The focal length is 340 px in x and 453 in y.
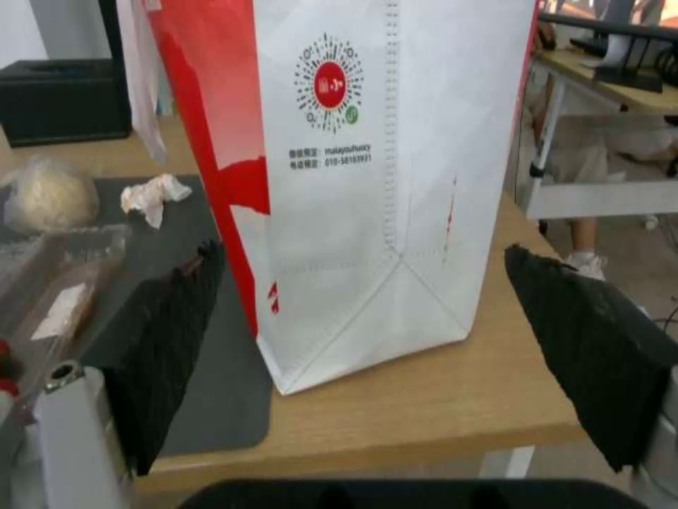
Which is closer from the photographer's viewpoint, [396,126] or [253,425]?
[396,126]

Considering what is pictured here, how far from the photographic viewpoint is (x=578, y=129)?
135.3 centimetres

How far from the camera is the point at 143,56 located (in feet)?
0.812

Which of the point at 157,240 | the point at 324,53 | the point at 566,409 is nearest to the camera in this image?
the point at 324,53

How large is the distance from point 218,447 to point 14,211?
1.303 ft

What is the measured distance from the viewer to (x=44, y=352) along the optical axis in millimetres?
336

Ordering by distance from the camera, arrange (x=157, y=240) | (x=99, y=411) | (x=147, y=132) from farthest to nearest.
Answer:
(x=157, y=240), (x=147, y=132), (x=99, y=411)

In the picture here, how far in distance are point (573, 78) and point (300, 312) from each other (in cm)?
133.1

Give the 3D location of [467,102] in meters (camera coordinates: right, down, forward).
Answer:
(0.092, -0.083, 0.248)

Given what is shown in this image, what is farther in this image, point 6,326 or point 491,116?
point 6,326

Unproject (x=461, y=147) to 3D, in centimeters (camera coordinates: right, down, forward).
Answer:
(9.1, -6.2, 26.0)

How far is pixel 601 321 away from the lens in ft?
0.277

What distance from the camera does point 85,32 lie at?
838mm

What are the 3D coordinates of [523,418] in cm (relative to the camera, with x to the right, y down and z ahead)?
(17.8, 11.9, 33.3)

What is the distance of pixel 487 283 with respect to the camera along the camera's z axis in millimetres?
461

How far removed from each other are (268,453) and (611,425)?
253 millimetres

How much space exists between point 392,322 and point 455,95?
0.483 ft

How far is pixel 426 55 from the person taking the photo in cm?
22.9

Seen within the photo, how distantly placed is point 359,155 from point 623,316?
7.17 inches

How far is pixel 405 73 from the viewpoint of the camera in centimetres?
23.1

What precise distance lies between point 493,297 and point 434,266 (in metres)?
0.197

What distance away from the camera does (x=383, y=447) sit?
301 mm

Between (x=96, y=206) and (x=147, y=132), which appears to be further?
(x=96, y=206)
